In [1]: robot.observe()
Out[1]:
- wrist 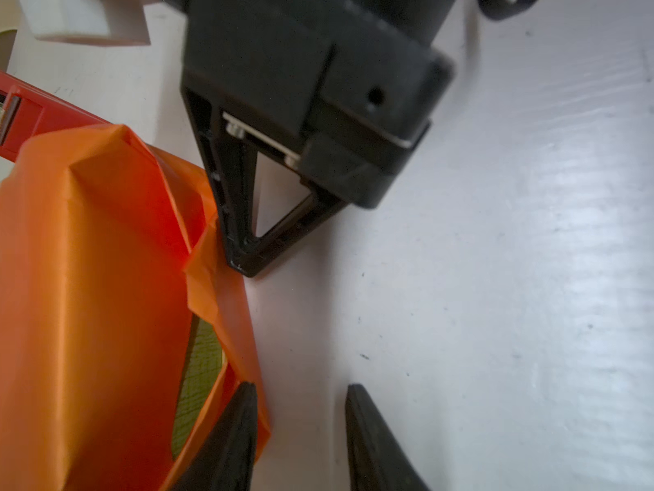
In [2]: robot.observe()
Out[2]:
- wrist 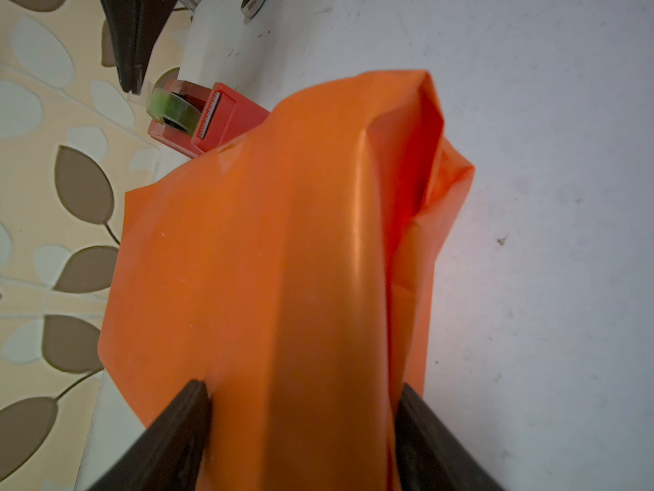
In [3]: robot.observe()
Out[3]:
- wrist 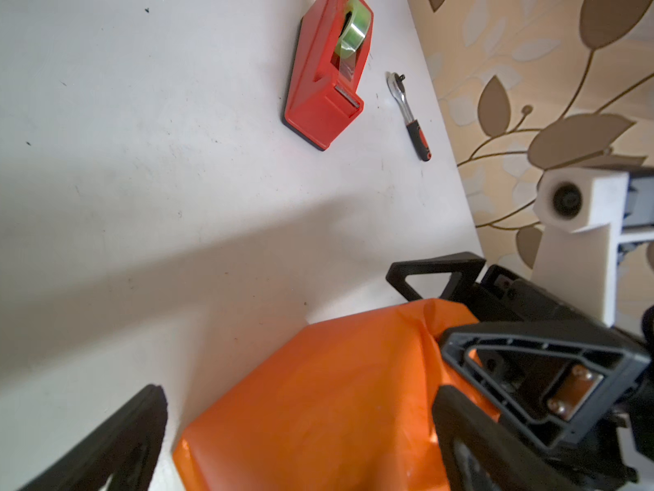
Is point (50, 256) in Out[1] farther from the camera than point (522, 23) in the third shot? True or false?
false
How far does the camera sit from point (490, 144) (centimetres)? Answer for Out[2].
13.5 centimetres
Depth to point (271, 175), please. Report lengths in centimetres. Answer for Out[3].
25.9 centimetres
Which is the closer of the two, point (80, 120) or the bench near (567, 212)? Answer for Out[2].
the bench near (567, 212)
